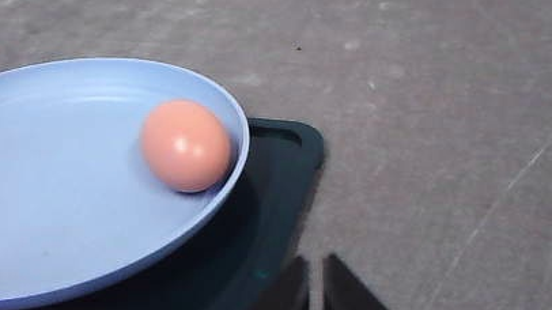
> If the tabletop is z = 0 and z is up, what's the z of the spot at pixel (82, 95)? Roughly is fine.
0.02 m
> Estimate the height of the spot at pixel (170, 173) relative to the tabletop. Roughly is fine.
0.03 m
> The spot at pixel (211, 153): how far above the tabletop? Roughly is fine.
0.04 m
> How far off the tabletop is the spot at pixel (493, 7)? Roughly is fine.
0.00 m
